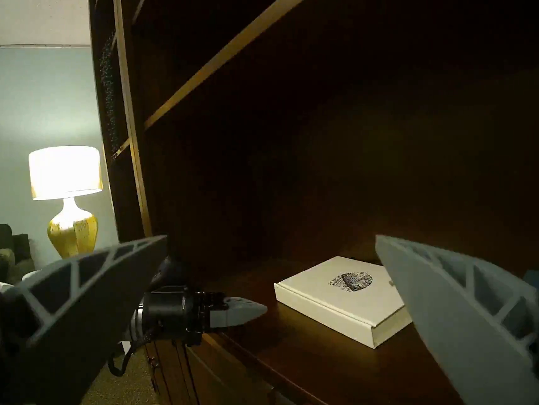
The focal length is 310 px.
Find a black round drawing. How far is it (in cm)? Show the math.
Position in the image: (356, 281)
Endpoints: (328, 283), (372, 280)
Span in the image = √((372 - 328)² + (283 - 280)²) = 44 px
True span ≈ 7.3 cm
Distance from the camera = focal length × true span / span in the image = 310 × 7.3 / 44 = 51.4 cm
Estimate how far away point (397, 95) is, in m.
0.491
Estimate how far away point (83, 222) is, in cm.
182.0
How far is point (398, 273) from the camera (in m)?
0.090
